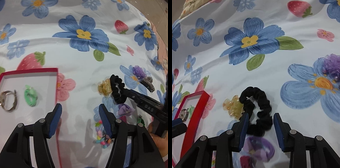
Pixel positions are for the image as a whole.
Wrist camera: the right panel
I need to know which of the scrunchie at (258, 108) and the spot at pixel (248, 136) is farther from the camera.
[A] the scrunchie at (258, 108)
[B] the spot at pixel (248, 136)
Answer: [A] the scrunchie at (258, 108)
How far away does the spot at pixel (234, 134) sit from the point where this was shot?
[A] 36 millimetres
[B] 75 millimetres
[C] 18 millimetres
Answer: [B] 75 millimetres
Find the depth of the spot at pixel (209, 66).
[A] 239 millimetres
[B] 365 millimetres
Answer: [B] 365 millimetres
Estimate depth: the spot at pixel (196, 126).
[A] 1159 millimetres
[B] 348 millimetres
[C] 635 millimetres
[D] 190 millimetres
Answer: [D] 190 millimetres
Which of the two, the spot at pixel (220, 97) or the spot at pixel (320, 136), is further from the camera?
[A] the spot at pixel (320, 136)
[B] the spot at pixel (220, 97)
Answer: [B] the spot at pixel (220, 97)
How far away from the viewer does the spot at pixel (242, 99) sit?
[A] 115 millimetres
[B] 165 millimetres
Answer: [B] 165 millimetres
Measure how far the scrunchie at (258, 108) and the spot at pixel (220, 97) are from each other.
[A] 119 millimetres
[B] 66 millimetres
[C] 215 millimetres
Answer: [A] 119 millimetres
